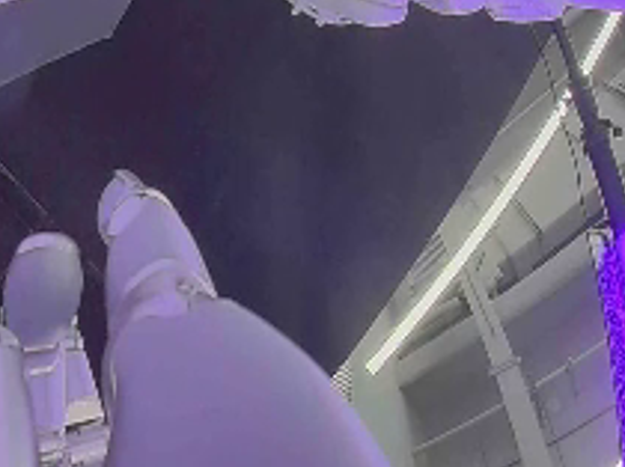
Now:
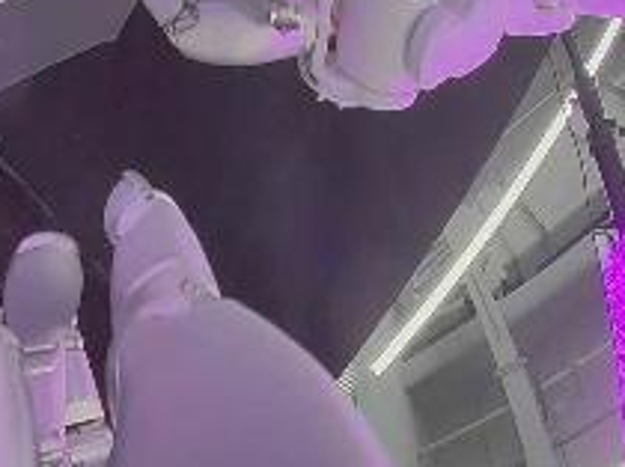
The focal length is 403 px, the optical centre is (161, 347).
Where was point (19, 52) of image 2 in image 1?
[10, 54]
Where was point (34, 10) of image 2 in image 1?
[25, 12]
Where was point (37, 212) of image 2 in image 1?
[32, 213]
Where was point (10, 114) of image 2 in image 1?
[4, 115]
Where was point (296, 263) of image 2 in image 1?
[290, 262]
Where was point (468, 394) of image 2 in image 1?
[463, 391]
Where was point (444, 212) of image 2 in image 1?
[438, 211]
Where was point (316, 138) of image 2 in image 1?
[310, 138]
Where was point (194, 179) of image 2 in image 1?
[188, 180]
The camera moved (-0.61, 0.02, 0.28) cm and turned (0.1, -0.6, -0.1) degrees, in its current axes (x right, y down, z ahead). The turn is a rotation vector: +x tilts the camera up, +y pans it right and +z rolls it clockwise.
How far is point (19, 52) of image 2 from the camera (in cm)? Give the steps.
Match in image 1: (10, 54)
Lens distortion: too large to triangulate
Depth by eye ≈ 40.4 cm
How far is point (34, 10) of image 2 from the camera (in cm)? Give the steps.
Match in image 1: (25, 12)
Lens distortion: too large to triangulate
Depth by eye ≈ 36.0 cm
